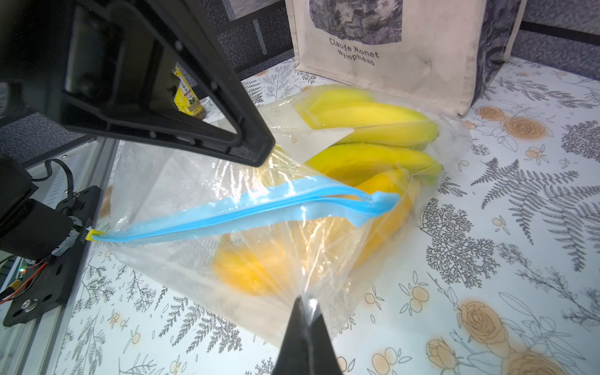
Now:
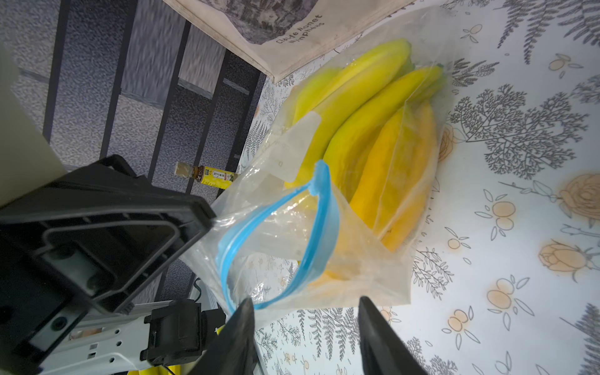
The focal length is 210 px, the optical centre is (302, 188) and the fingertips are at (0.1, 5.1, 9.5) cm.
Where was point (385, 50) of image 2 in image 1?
[421, 120]
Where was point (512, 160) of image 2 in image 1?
[443, 263]
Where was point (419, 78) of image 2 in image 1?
[428, 163]
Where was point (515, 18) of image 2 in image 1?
[488, 176]
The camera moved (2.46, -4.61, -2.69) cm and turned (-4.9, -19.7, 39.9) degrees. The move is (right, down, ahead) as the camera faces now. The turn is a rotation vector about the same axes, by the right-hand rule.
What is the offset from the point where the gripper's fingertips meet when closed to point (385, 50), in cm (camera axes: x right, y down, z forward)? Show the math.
Same point in image 1: (421, 120)
Lens distortion: small
Corrected for the turn = (421, 120) rotated by (4.9, 19.7, -39.9) degrees = (434, -29)
Disparity in y = -29 - 50 = -79 px
Pixels from centre = -29 - 188 = -217 px
Depth = (focal length · move down - pixels from centre · move ahead) / disparity = (210 · (-4.61) - (-217) · (-2.69)) / (-79) = (-968.1 - 583.73) / (-79) = -1551.83 / (-79) = 19.6 cm
Right of the camera ≈ 7.7 cm
Down from the camera ≈ -12.0 cm
Offset = (right, down, depth) - fingertips = (7.7, -12.0, 19.6) - (0.1, 5.1, 9.5) = (7.6, -17.1, 10.1) cm
Between the fingers? no
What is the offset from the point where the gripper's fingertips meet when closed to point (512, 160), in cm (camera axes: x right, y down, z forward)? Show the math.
Same point in image 1: (443, 263)
Lens distortion: small
Corrected for the turn = (443, 263) rotated by (4.9, 19.7, -39.9) degrees = (599, 89)
Disparity in x = 599 - 512 = 87 px
Pixels from centre = 599 - 302 = 297 px
Depth = (focal length · move right - pixels from centre · move ahead) / disparity = (210 · 2.46 - 297 · (-2.69)) / 87 = (516.6 - (-798.93)) / 87 = 1315.53 / 87 = 15.1 cm
Right of the camera ≈ 15.2 cm
Down from the camera ≈ -1.9 cm
Offset = (right, down, depth) - fingertips = (15.2, -1.9, 15.1) - (0.1, 5.1, 9.5) = (15.1, -7.0, 5.6) cm
Between the fingers? no
